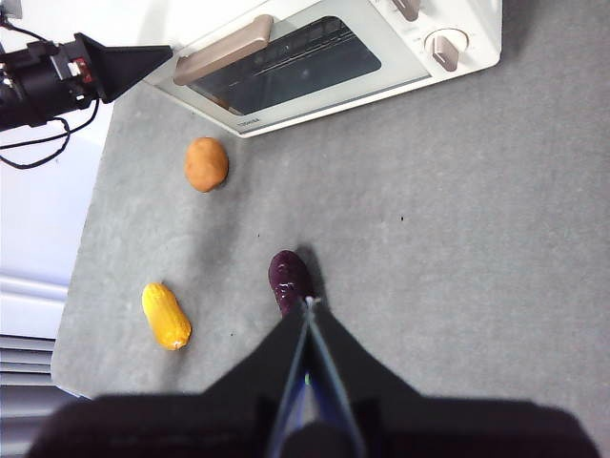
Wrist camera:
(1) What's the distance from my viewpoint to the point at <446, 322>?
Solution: About 39.8 cm.
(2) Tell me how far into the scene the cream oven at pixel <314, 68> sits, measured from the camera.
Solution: About 44.6 cm.
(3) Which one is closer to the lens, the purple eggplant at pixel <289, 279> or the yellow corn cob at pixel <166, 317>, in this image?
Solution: The purple eggplant.
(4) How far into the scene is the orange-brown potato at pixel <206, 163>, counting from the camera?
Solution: About 62.8 cm.
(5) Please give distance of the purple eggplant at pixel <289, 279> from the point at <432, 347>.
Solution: About 17.1 cm.
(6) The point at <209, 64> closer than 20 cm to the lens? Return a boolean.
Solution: False
